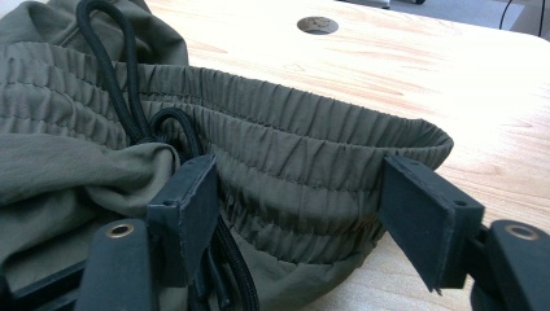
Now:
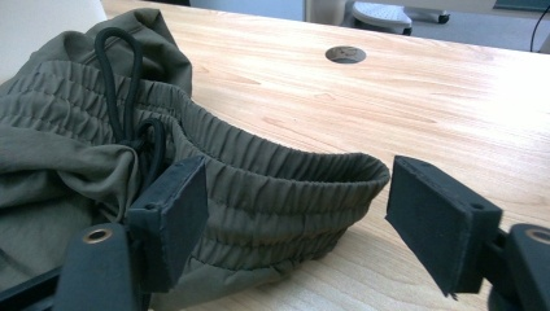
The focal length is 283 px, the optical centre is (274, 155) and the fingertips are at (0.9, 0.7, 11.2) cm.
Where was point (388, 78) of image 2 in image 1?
[359, 50]
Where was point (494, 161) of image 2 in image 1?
[455, 133]
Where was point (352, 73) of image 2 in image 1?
[323, 44]
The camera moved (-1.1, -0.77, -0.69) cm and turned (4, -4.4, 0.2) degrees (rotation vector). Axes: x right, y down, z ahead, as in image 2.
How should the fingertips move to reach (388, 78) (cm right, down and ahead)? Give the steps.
Same point in image 1: (359, 50)
Lens distortion: small
With the camera's turn undone = (359, 50) rotated by (-4, 4.4, -0.2) degrees = (381, 69)
Shift in y = 69 - 78 = -9 px, too small to triangulate
Estimated depth ≈ 30.5 cm
Right of the camera = (x - centre x) · depth / focal length = (388 - 274) · 30.5 / 283 = 12.3 cm
Down from the camera = (y - centre y) · depth / focal length = (78 - 155) · 30.5 / 283 = -8.3 cm
Offset = (right, down, depth) - fingertips = (12.3, -8.3, 30.5) - (0.9, 0.7, 11.2) = (11.4, -9.0, 19.3) cm
Would the fingertips close on that exact spot? no
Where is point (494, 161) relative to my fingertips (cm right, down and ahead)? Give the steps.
Same point in image 1: (455, 133)
Lens distortion: small
With the camera's turn undone = (455, 133) rotated by (-4, 4.4, -0.2) degrees = (487, 151)
Shift in y = 151 - 161 = -10 px
Pixels from centre = 151 - 155 = -4 px
Depth = (focal length · move down - pixels from centre · move ahead) / shift = (283 · (-0.77) - (-4) · (-0.69)) / (-10) = (-217.91 - 2.76) / (-10) = -220.67 / (-10) = 22.1 cm
Right of the camera ≈ 17.4 cm
Down from the camera ≈ 0.5 cm
Offset = (right, down, depth) - fingertips = (17.4, 0.5, 22.1) - (0.9, 0.7, 11.2) = (16.5, -0.2, 10.9) cm
Would the fingertips close on that exact spot? no
